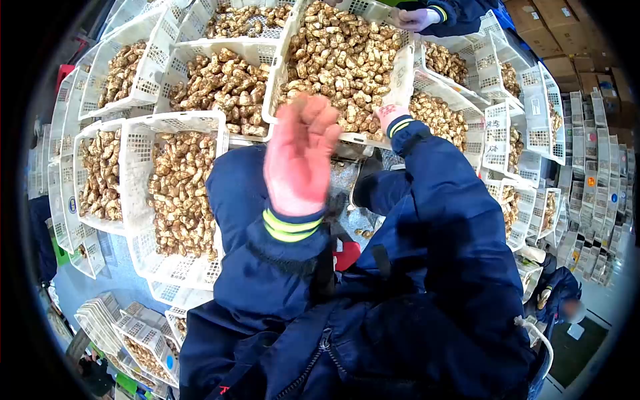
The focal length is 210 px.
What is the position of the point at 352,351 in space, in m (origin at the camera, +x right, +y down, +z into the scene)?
(0.016, 0.137, 0.147)

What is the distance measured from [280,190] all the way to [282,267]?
0.297ft

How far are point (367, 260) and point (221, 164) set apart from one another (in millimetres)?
364

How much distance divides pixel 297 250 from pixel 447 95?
2.845 feet

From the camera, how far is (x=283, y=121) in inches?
8.02

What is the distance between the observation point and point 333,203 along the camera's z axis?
836 mm

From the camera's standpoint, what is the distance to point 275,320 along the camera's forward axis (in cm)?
23.4

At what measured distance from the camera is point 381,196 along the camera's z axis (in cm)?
58.6

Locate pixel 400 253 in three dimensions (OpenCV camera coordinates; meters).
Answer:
(0.145, 0.118, 0.426)

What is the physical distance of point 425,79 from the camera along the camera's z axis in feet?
2.199

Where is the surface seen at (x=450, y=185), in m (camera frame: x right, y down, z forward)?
(0.186, -0.024, 0.295)

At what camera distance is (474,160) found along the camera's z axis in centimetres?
78.5

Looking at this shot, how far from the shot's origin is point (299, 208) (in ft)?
0.708

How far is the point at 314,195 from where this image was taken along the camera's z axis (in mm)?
231

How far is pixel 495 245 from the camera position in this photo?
8.28 inches

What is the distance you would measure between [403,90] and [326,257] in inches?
18.98

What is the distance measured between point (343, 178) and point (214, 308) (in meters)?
0.671

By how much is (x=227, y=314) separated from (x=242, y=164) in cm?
22.5
